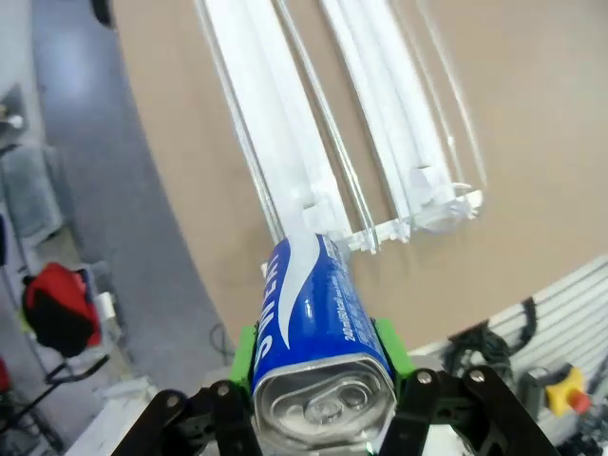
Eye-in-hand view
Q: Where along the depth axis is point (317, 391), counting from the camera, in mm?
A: 106 millimeters
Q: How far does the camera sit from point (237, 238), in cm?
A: 35.6 centimeters
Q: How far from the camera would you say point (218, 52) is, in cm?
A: 31.2 centimeters
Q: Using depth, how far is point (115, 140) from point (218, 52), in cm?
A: 117.0 centimeters
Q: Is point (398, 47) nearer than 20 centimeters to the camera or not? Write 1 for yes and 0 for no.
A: 0
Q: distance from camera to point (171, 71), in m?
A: 0.316 meters
